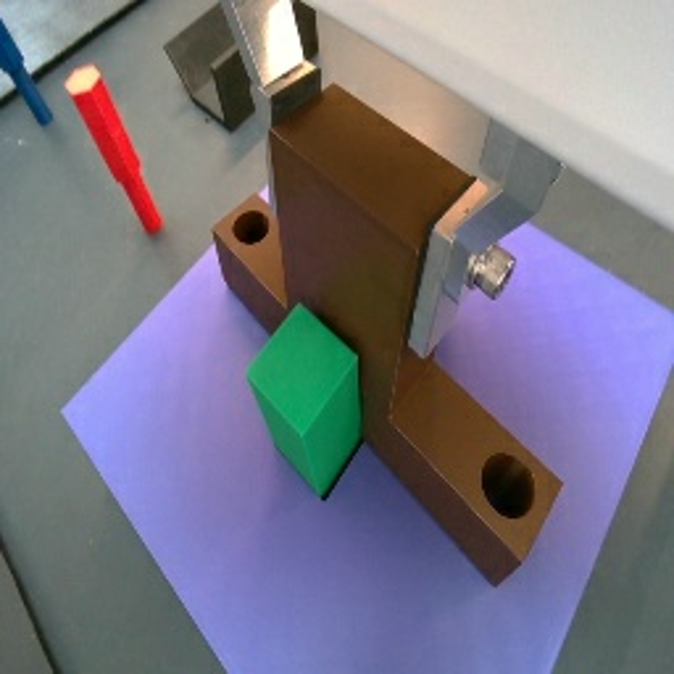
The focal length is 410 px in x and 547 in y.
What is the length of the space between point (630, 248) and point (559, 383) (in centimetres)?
15.0

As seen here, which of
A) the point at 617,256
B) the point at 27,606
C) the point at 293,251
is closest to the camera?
the point at 293,251

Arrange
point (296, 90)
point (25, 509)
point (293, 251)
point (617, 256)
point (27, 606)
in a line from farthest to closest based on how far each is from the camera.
point (617, 256)
point (25, 509)
point (27, 606)
point (293, 251)
point (296, 90)

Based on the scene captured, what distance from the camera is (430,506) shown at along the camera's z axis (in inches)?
6.99

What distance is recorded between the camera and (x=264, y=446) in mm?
199

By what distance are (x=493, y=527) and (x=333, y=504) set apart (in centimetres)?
6.8

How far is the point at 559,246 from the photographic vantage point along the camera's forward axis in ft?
0.75

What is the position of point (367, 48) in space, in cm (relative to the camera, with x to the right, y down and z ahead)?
(3.9, -22.0, 41.2)

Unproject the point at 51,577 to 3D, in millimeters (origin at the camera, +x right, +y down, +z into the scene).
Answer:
(-161, 104, 237)

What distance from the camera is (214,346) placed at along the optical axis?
224mm

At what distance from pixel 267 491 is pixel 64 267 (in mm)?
256

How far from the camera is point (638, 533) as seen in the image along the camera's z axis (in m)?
0.22

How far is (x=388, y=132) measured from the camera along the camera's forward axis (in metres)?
0.14

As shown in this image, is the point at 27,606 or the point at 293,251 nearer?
the point at 293,251

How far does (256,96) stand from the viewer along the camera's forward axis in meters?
0.14

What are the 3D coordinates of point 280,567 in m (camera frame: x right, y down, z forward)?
(-0.021, 0.073, 0.176)

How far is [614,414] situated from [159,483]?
0.21 metres

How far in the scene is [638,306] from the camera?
0.21m

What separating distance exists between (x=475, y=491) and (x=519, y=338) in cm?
7.8

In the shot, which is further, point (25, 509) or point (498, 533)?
point (25, 509)

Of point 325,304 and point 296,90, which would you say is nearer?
point 296,90

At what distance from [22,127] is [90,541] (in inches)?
13.78

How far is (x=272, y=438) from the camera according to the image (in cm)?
18.8
